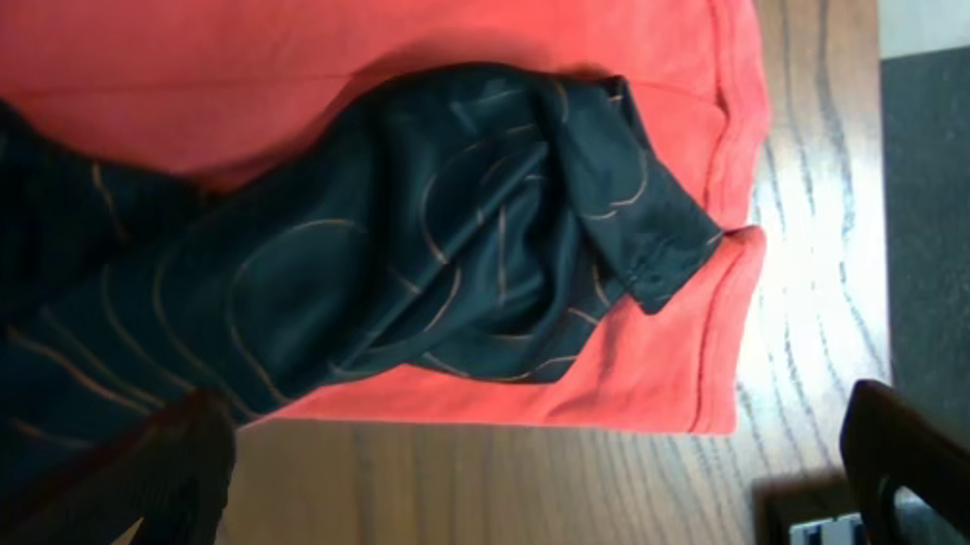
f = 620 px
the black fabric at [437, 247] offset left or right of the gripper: left: 33 millimetres
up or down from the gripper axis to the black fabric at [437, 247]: down
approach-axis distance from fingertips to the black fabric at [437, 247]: 113 millimetres
